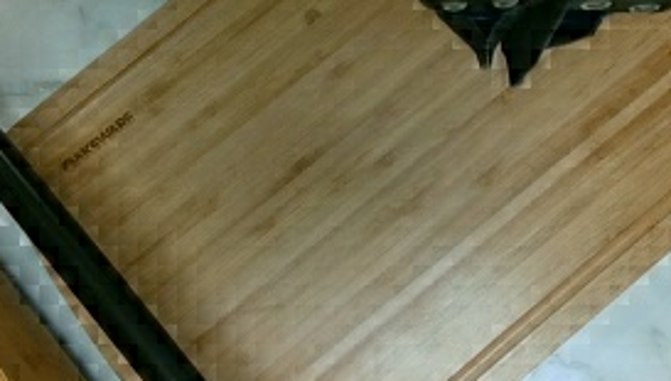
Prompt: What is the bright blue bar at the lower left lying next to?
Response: The bar is black, not blue; it's by the board.

Prompt: Is the point at <313, 148> less than 280 millimeters from the camera? (Y/N)
Response: N

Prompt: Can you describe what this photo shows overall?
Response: A light brown wooden cutting board with a striped grain lies at an angle on a pale surface, with dark lettering near its left side. A long black bar runs along the lower left, and the dark tips of what looks like the gripper show at the top.

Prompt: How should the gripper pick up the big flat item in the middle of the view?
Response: Grip it by an exposed edge and lift it slowly, keeping it level.

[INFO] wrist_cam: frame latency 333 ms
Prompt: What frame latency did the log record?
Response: The log recorded a frame latency of 333 ms.

